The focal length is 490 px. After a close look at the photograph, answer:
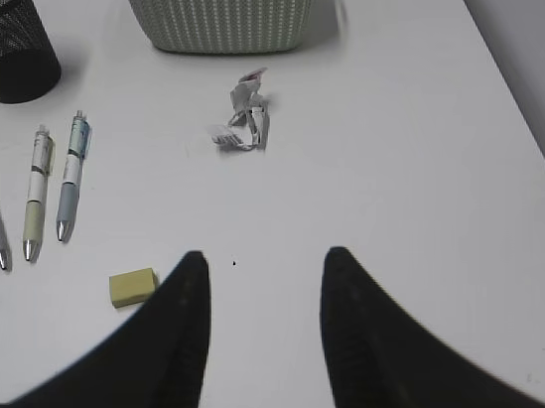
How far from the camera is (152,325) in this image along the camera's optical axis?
0.085 metres

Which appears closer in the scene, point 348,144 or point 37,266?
point 37,266

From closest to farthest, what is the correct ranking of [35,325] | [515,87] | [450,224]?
[35,325] < [450,224] < [515,87]

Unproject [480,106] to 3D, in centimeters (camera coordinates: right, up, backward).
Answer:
(20.4, 9.5, -47.6)

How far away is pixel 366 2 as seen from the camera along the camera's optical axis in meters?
0.580

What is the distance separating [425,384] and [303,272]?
1.010 ft

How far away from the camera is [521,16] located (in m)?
0.511

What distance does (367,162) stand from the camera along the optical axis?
1.431 feet

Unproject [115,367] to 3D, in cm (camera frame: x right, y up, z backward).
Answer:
(-2.3, -2.4, -7.3)

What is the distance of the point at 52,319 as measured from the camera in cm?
35.6

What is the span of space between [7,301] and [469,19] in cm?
54.4

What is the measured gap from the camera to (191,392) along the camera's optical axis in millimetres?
97

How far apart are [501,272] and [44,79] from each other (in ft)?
1.483

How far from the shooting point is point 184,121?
468 mm

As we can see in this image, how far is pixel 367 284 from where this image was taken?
0.100 metres

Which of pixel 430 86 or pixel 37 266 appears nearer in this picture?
pixel 37 266

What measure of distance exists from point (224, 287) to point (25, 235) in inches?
6.51

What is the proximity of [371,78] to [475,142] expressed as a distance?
0.122m

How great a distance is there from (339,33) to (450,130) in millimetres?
178

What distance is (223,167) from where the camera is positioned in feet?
1.426

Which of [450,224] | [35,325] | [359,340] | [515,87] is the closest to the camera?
[359,340]

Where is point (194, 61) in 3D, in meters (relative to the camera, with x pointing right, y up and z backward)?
(-0.084, 0.154, -0.521)

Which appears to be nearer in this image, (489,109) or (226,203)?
(226,203)
